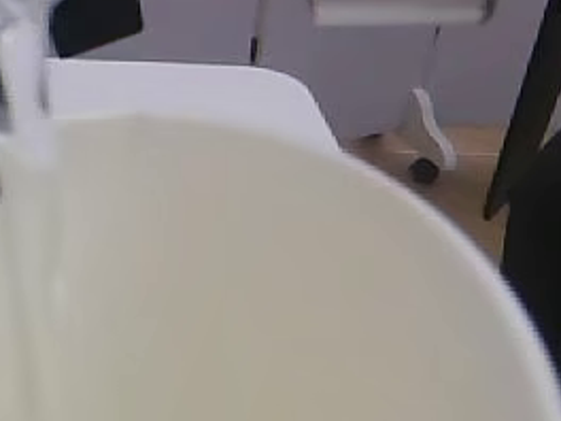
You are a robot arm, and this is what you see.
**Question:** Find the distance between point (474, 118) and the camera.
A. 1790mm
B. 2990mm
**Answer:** A

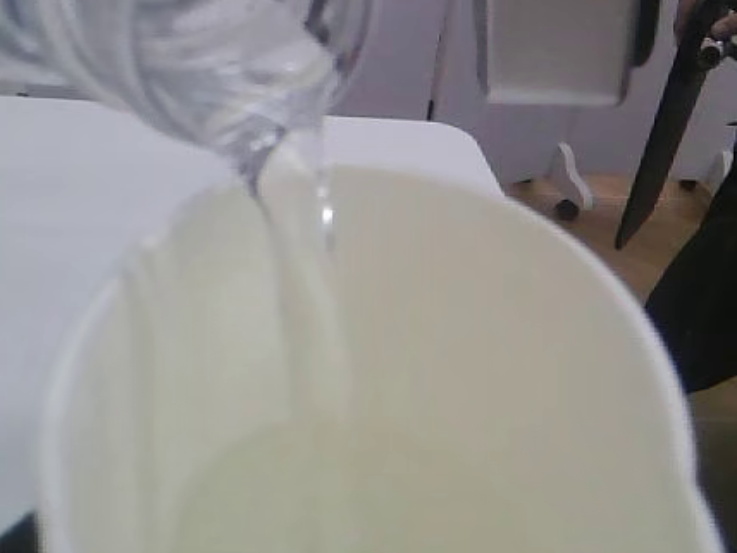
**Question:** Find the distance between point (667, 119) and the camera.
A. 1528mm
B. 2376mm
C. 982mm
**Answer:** C

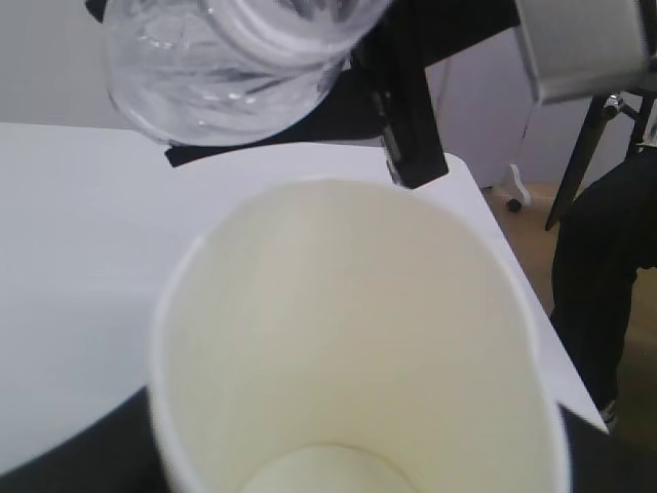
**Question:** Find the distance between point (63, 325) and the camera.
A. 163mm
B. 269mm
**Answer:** B

